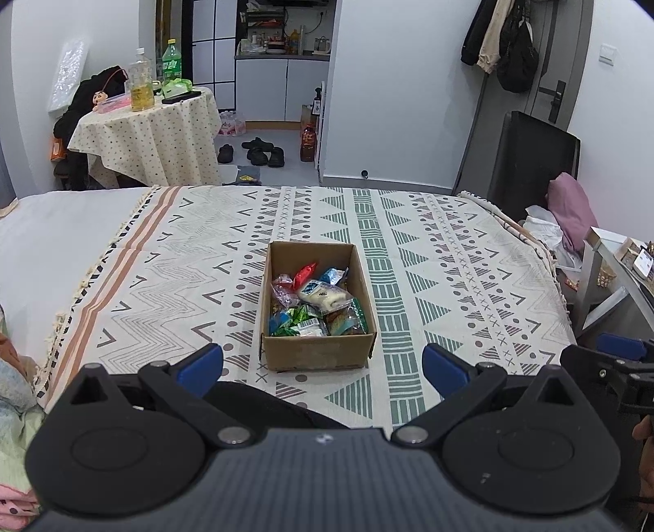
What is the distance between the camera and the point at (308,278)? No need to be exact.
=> 54 cm from the camera.
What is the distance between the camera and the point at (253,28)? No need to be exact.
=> 231 cm from the camera.
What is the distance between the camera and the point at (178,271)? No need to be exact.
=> 59 cm from the camera.
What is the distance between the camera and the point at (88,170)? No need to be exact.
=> 105 cm from the camera.
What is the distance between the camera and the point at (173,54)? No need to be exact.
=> 85 cm from the camera.
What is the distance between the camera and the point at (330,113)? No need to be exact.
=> 160 cm from the camera.
